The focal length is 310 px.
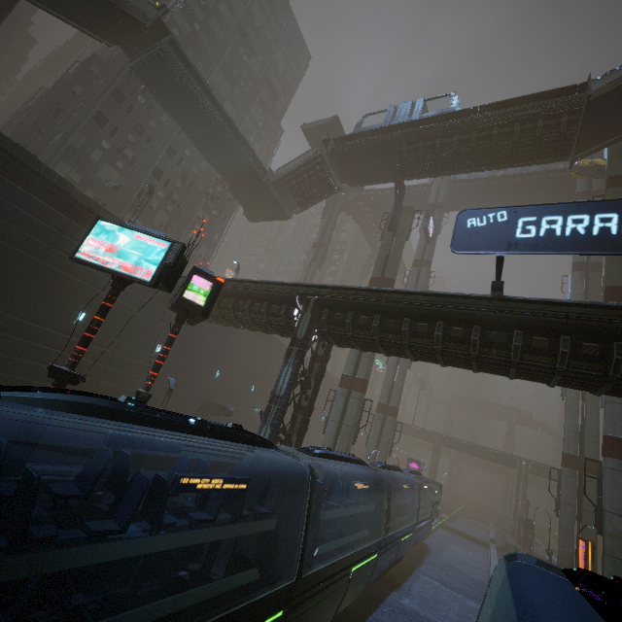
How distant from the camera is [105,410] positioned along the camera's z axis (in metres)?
4.74

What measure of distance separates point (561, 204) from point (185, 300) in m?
12.8

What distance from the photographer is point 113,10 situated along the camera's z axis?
20.1 metres

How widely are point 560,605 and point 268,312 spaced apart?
14.9 meters

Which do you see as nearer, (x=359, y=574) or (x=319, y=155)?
(x=359, y=574)

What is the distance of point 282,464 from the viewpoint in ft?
30.4

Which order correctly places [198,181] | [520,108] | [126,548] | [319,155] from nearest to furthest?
1. [126,548]
2. [520,108]
3. [319,155]
4. [198,181]

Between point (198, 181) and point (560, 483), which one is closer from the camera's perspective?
point (560, 483)

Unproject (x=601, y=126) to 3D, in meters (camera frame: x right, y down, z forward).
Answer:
(19.75, -12.54, 21.17)

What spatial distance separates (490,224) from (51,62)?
3202 inches

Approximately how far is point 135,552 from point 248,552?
524 cm

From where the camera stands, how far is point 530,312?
457 inches

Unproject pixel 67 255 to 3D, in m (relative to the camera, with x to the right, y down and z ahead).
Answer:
(-14.15, -3.25, 18.08)

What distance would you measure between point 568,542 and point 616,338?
72.3 ft

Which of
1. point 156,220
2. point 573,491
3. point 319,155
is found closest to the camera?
point 573,491

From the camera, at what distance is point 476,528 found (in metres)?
53.9

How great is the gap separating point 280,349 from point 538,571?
31970 millimetres

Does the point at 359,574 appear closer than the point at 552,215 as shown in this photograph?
No

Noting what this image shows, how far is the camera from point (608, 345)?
1003 cm

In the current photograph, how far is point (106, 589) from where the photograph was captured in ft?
19.6

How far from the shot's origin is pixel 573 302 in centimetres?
1012

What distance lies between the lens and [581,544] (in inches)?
762

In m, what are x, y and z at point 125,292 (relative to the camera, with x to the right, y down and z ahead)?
(-12.39, -1.27, 20.81)
